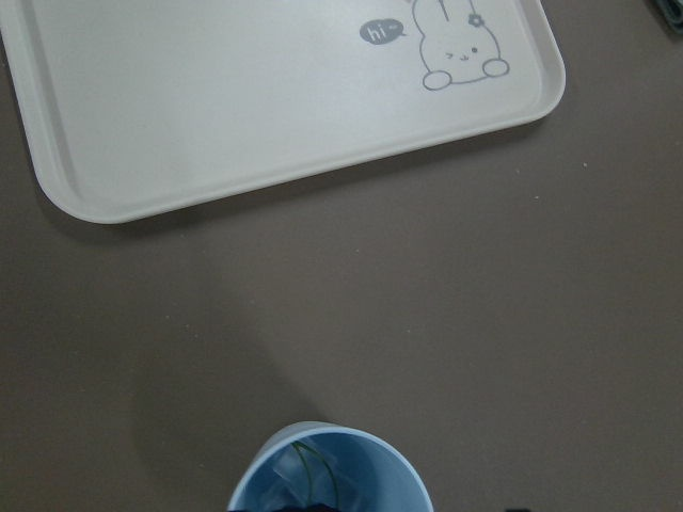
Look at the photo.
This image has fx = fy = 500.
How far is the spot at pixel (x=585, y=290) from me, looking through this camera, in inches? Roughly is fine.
12in

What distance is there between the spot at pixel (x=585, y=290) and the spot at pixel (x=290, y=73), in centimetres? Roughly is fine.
22cm

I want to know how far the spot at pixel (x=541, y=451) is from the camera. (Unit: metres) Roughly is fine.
0.28m

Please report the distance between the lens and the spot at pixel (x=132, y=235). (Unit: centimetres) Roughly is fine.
26cm

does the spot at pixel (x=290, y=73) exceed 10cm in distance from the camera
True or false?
True

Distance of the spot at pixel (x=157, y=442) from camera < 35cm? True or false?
True

